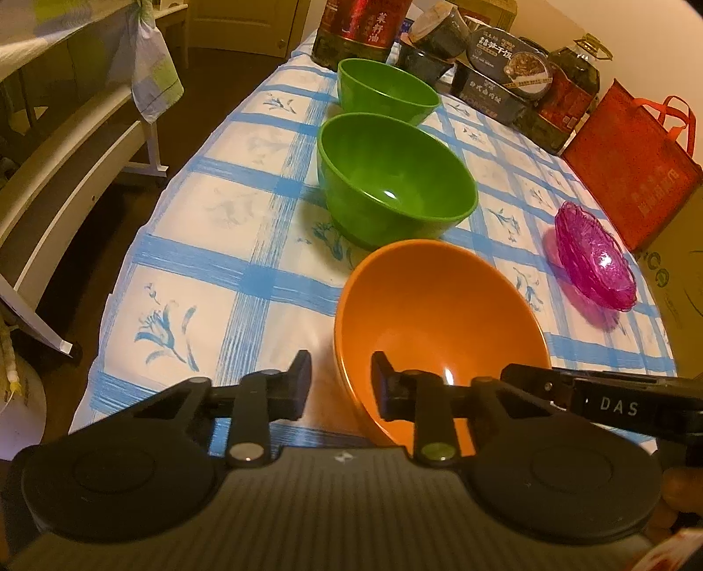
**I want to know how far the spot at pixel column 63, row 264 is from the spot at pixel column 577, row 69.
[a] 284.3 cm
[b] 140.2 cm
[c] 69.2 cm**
[b]

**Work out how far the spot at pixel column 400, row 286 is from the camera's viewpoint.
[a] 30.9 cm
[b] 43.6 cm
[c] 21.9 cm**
[c]

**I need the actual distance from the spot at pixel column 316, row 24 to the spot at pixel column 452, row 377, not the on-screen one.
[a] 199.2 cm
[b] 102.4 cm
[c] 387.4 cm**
[a]

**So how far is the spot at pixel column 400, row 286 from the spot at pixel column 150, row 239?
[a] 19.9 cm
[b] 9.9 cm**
[a]

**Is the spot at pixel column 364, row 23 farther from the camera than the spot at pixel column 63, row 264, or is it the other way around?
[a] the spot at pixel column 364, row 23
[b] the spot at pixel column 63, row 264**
[b]

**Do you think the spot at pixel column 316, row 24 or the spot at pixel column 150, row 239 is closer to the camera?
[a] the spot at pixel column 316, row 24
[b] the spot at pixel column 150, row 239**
[b]

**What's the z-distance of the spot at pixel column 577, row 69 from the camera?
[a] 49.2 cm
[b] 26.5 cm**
[a]

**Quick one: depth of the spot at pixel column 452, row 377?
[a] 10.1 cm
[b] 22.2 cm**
[b]

